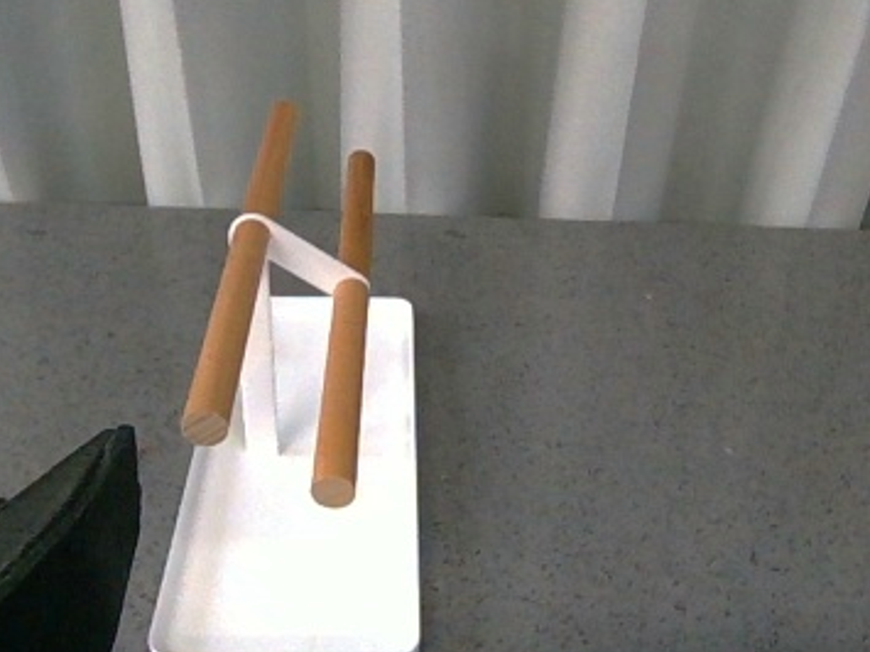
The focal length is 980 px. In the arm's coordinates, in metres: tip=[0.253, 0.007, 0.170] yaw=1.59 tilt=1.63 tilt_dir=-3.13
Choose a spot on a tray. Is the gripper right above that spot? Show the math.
Tray: pixel (290, 584)
Where the gripper would land: below the image
Error right in the image ~ -0.065 m
Error up in the image ~ 0.232 m
Image right, in the arm's axes = (cos(yaw), sin(yaw)) = (cos(1.59), sin(1.59)) = (-0.019, 1.000)
Image up, in the arm's axes = (-sin(yaw), cos(yaw)) = (-1.000, -0.019)
Move = error right * image right + error up * image up = -0.065 * (-0.019, 1.000) + 0.232 * (-1.000, -0.019) = (-0.231, -0.069) m
New position = tip + move = (0.253, 0.007) + (-0.231, -0.069) = (0.022, -0.062) m
Distance to move = sqrt((-0.231)**2 + (-0.069)**2) = 0.241 m
Lined up (within 0.02 m)? 0.241 >= 0.02, so no
